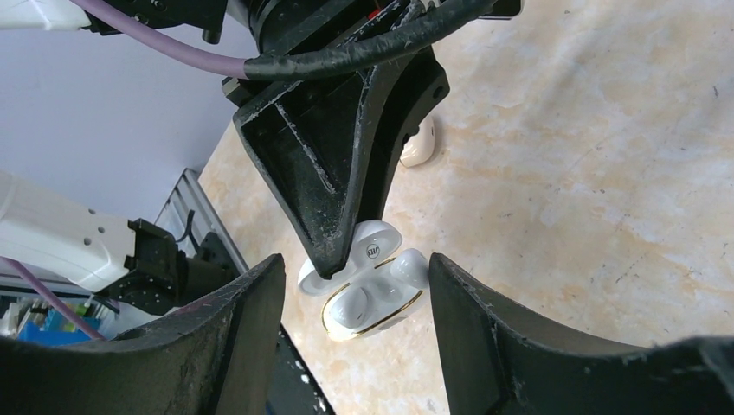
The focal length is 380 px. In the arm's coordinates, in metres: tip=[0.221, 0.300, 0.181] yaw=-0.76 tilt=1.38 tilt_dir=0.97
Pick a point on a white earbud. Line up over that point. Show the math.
White earbud: at (408, 267)
Spot straight below the gripper: (387, 273)
Gap right in the image ≈ 0.011 m
Gap up in the image ≈ 0.000 m
Image right, in the arm's axes = (cos(yaw), sin(yaw)) = (cos(-0.76), sin(-0.76)) = (0.725, -0.689)
Image up, in the arm's axes = (-sin(yaw), cos(yaw)) = (0.689, 0.725)
Move = gap right · image right + gap up · image up = 0.011 · (0.725, -0.689) + 0.000 · (0.689, 0.725) = (0.008, -0.008) m
New position = tip + move = (0.221, 0.300) + (0.008, -0.008) = (0.229, 0.292) m
Length of the move = √(0.008² + (-0.008)²) = 0.011 m
Lined up before moving (within 0.02 m)? 0.011 < 0.02, so yes
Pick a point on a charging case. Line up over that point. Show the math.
Charging case: at (363, 284)
Spot straight below the gripper: (387, 273)
Gap right in the image ≈ -0.011 m
Gap up in the image ≈ -0.004 m
Image right, in the arm's axes = (cos(yaw), sin(yaw)) = (cos(-0.76), sin(-0.76)) = (0.725, -0.689)
Image up, in the arm's axes = (-sin(yaw), cos(yaw)) = (0.689, 0.725)
Move = gap right · image right + gap up · image up = -0.011 · (0.725, -0.689) + (-0.004) · (0.689, 0.725) = (-0.011, 0.005) m
New position = tip + move = (0.221, 0.300) + (-0.011, 0.005) = (0.210, 0.305) m
Length of the move = √((-0.011)² + 0.005²) = 0.012 m
Lined up before moving (within 0.02 m)? 0.012 < 0.02, so yes
